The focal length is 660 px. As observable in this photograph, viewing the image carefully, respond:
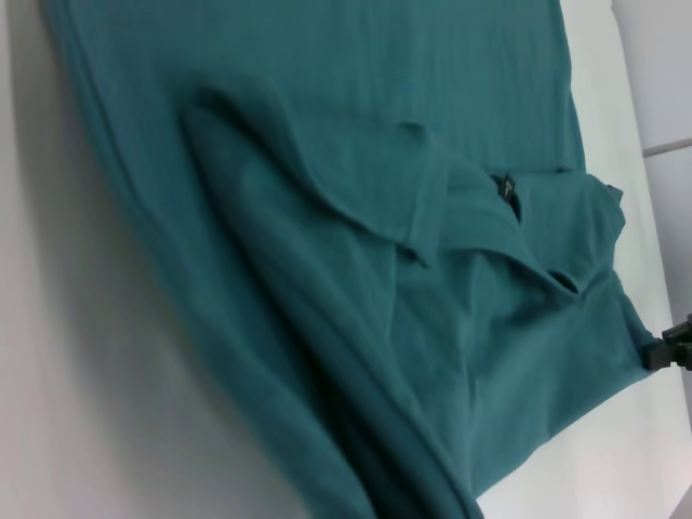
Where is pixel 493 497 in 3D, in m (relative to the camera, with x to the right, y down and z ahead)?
(0.081, 0.123, 0.349)

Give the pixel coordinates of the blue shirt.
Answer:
(357, 216)

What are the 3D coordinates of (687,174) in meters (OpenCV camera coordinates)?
(0.438, -0.113, 0.838)

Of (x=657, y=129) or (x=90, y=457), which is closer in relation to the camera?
(x=90, y=457)

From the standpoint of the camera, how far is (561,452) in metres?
0.441

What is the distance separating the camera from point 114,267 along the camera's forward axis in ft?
0.616

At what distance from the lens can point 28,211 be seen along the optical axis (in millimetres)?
171

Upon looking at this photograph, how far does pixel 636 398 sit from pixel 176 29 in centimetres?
55.5

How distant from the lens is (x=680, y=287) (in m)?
0.843

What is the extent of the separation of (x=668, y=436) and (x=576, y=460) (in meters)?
0.303

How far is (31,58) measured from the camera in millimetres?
179

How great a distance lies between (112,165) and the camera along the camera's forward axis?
7.47 inches

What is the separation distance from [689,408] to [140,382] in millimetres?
811

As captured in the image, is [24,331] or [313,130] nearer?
[24,331]

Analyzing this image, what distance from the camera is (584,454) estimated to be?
0.476 metres

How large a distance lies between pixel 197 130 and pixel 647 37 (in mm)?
826

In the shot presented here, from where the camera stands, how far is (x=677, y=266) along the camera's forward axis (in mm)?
846

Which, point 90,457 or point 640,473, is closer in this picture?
point 90,457
